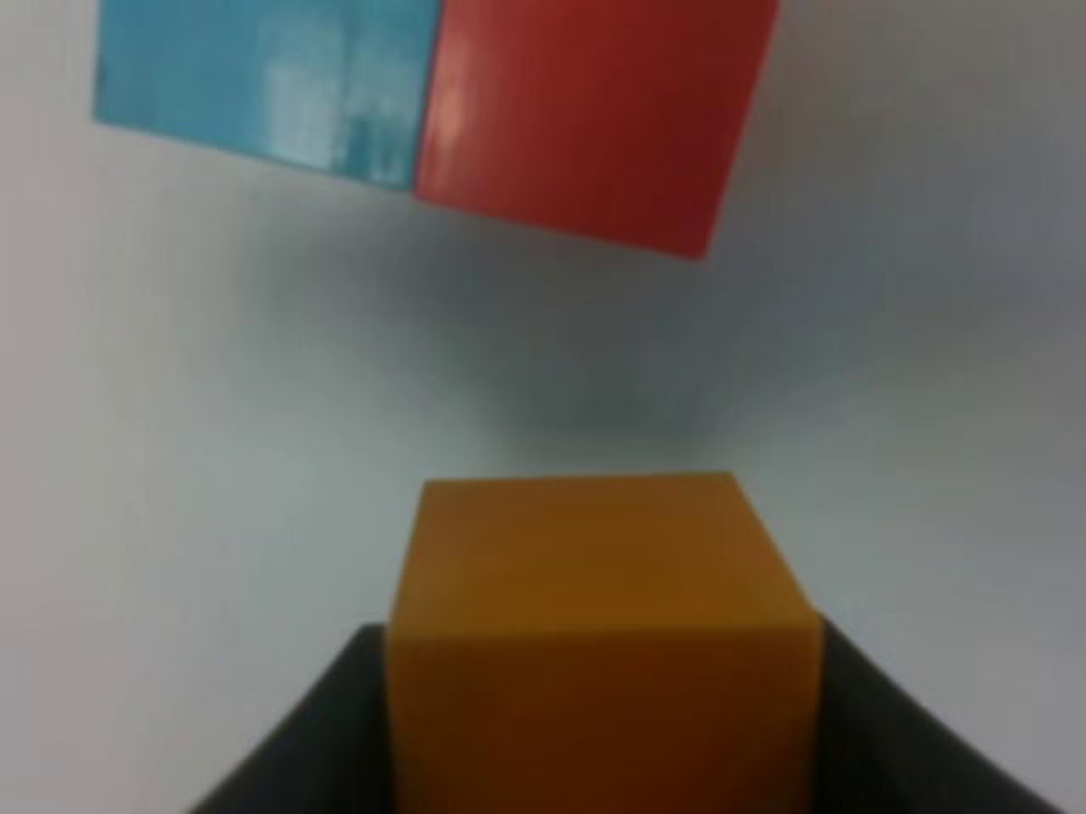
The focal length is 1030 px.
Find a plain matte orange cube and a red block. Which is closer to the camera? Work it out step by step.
Plain matte orange cube: pixel (604, 640), depth ~ 9.7 cm
Red block: pixel (586, 117), depth ~ 13.0 cm
Comparison: 9.7 < 13.0
Answer: plain matte orange cube
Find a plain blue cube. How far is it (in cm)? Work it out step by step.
Location: (307, 83)
Endpoints: (97, 71), (427, 94)
Size in pixels = sqrt((427 - 97)**2 + (94 - 71)**2) = 331 px
Physical size ~ 3.9 cm
Depth = focal length * physical size / size in pixels = 1030 * 3.9 / 331 = 12.1 cm
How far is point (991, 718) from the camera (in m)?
0.217
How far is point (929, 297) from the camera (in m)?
0.183
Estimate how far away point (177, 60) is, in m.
0.126
